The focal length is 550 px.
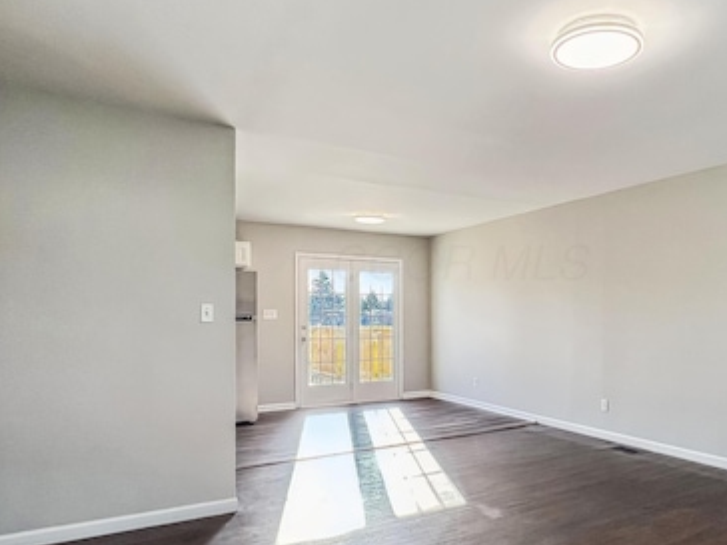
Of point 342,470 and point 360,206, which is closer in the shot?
point 342,470

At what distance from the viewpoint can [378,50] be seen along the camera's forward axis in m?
2.68

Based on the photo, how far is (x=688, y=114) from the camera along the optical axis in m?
3.16

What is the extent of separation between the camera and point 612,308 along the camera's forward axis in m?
5.29

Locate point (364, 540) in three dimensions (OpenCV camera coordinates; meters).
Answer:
(0.04, 1.55, 3.27)

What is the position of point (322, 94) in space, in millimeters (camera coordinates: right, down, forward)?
(-206, -1039, 3286)

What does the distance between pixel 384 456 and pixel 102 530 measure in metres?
2.30

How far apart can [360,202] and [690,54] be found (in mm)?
4152

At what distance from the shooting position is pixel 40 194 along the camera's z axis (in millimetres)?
3515

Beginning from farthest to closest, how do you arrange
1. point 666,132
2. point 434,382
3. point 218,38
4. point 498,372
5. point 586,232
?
point 434,382 → point 498,372 → point 586,232 → point 666,132 → point 218,38

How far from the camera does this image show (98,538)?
11.5 ft

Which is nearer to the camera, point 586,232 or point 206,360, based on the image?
point 206,360

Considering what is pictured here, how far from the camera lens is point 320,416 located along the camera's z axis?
7179 mm

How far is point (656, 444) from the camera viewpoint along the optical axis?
188 inches

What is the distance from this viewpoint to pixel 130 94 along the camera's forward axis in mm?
3458

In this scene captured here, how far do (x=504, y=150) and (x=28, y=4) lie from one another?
9.57ft

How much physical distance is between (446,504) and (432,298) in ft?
16.6

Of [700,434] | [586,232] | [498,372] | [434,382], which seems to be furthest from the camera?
[434,382]

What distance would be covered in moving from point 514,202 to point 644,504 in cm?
350

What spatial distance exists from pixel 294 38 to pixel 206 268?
1.73m

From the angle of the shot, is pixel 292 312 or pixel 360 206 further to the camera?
pixel 292 312

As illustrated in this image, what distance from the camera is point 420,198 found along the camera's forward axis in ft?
19.5

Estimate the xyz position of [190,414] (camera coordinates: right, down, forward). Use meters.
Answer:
(-1.04, 0.90, 3.78)
